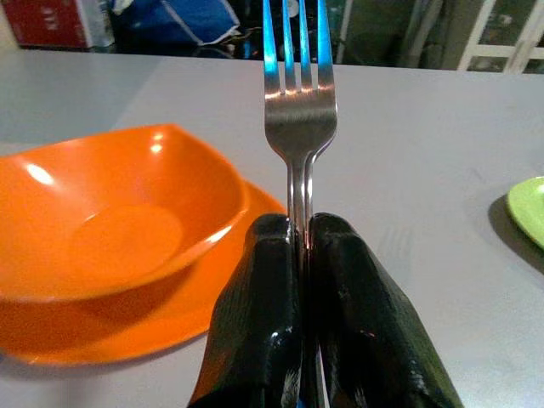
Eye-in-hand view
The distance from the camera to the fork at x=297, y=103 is 0.119 m.
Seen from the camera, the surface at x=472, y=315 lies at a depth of 0.231 m.
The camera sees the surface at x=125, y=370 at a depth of 0.189 m.
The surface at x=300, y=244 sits 0.095 m from the camera.
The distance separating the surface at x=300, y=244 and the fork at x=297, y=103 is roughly 0.051 m.
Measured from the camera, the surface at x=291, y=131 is 0.117 m away.
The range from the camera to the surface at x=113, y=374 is 0.188 m.
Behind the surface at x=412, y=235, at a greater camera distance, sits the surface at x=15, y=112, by 0.156 m.
